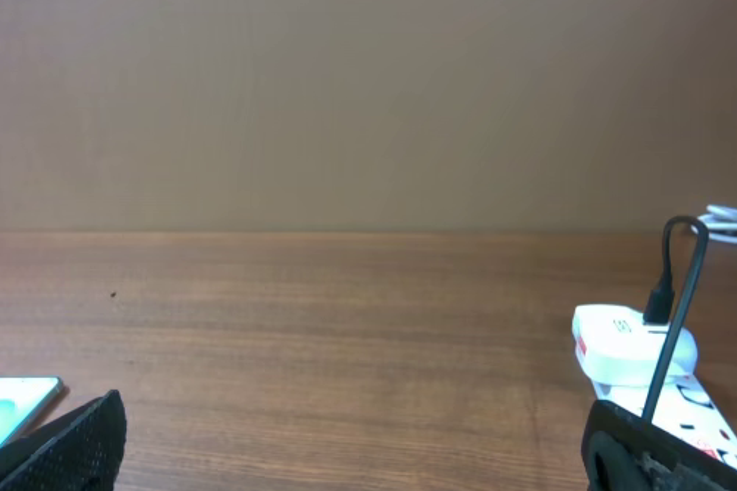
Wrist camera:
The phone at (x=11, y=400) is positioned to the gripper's left.
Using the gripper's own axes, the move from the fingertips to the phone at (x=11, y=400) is 10.7 inches left, 7.6 inches down and 8.5 inches forward.
